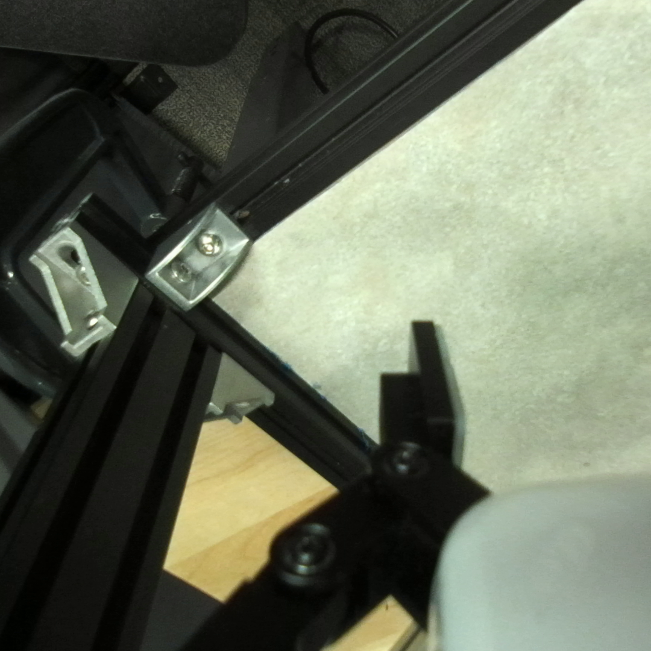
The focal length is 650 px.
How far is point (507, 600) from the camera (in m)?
0.07
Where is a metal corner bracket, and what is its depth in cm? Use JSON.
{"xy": [199, 256], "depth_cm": 22.6}
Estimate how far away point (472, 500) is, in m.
0.09
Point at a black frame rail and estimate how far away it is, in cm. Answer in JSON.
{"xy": [402, 108], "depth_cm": 20.2}
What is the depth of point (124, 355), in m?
0.19
